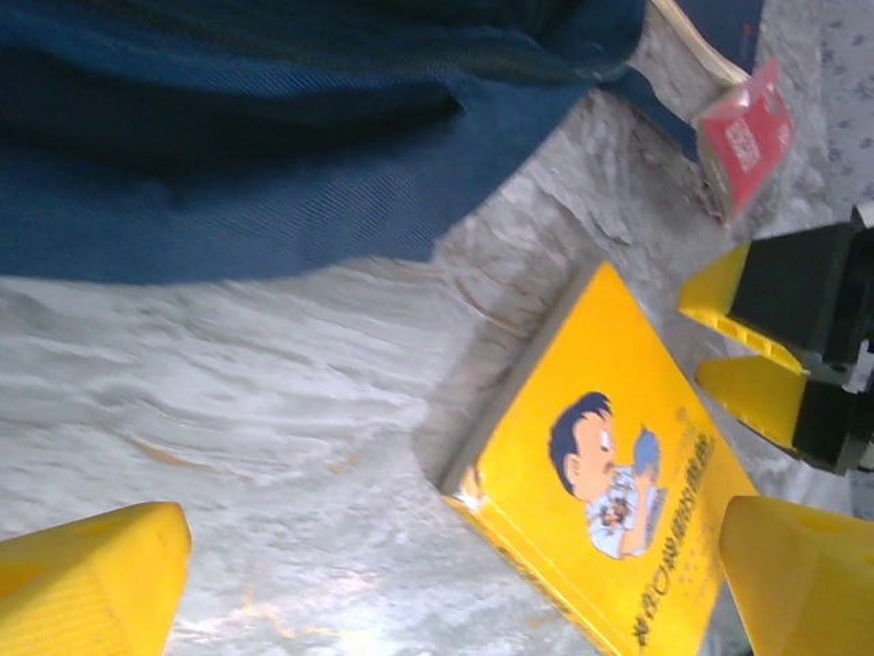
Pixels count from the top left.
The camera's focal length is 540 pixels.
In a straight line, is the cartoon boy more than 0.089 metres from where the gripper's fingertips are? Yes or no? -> Yes.
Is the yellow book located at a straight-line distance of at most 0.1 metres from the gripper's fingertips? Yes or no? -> No.
